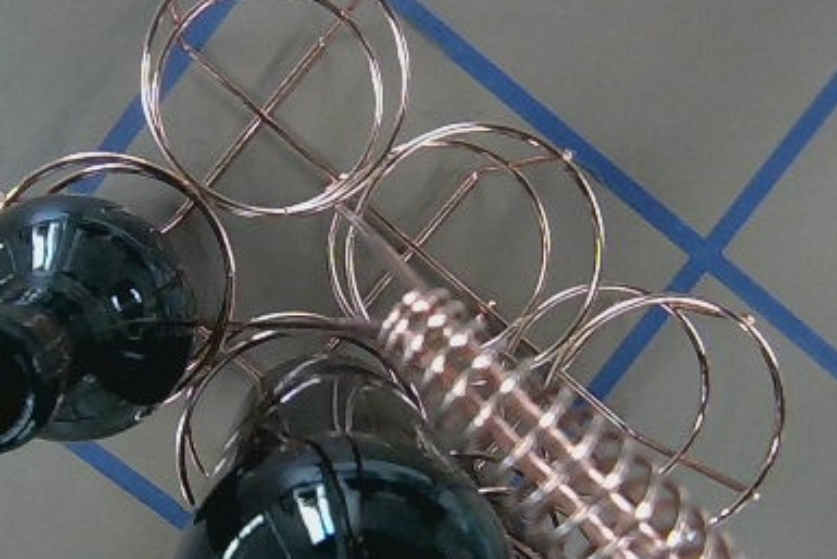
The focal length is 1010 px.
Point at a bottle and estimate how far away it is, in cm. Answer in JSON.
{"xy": [64, 340], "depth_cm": 21.7}
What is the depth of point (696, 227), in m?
0.46
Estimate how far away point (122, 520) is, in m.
0.47
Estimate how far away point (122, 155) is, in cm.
43.7
